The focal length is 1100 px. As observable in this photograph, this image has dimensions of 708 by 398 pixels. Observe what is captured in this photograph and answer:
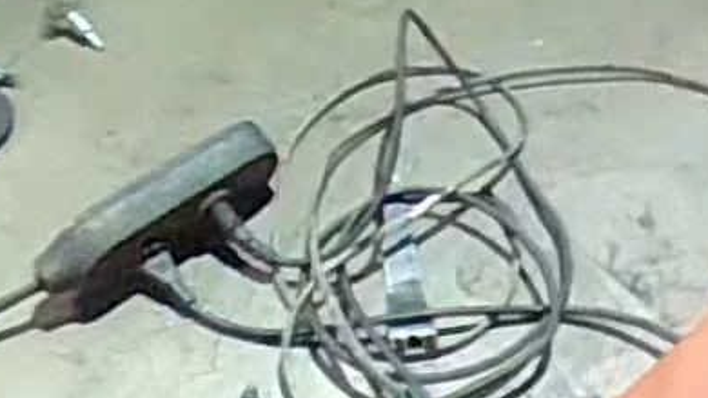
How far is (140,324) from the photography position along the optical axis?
72.4 cm

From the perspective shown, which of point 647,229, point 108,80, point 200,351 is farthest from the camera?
point 108,80

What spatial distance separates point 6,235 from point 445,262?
0.313 m

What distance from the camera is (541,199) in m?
0.817

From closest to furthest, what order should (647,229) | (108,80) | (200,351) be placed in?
(200,351)
(647,229)
(108,80)

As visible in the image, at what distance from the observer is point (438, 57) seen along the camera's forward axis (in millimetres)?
906

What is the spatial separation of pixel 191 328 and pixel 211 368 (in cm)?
3.2

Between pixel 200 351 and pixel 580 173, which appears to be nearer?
pixel 200 351

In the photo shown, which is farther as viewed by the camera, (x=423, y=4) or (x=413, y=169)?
(x=423, y=4)

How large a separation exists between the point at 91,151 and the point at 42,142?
0.141 ft

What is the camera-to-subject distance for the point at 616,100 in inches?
35.23

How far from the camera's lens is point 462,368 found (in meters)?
0.698

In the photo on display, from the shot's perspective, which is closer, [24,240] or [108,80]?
[24,240]

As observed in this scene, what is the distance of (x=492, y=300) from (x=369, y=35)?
28.5cm

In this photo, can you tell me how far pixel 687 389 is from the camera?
0.339 metres

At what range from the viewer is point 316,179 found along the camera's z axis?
824 millimetres

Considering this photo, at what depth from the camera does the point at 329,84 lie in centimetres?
89.4

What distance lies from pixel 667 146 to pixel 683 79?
0.083 metres

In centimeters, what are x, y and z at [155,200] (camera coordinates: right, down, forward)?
(-13.3, 0.1, 74.0)

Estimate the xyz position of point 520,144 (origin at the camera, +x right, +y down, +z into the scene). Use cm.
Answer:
(12.7, -4.2, 84.4)

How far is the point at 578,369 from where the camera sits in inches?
27.83

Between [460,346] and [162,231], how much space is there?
0.212 meters

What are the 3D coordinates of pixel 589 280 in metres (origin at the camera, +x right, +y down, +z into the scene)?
(0.161, 0.056, 0.755)
